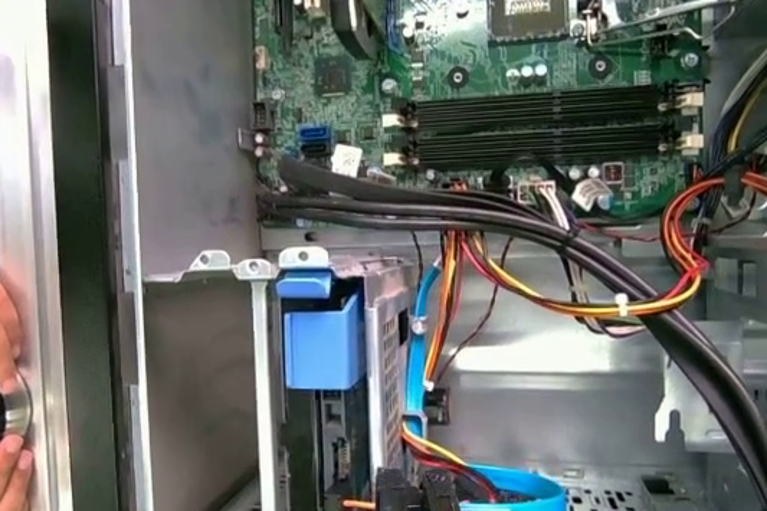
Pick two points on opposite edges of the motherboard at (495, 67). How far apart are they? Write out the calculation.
True size ≈ 24.2 cm
Edge pixels: (255, 67), (702, 67)
Apparent size = 702 − 255 = 447 px
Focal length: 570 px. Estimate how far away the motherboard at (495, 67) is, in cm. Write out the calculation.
Depth = focal length × true size / apparent size = 570 × 24.2 / 447 = 30.9 cm
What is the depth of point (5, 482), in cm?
38.3
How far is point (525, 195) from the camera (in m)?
0.286
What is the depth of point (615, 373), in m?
0.321
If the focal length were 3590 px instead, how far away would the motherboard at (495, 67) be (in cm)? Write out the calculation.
Depth = focal length × true size / apparent size = 3590 × 24.2 / 447 = 194.4 cm
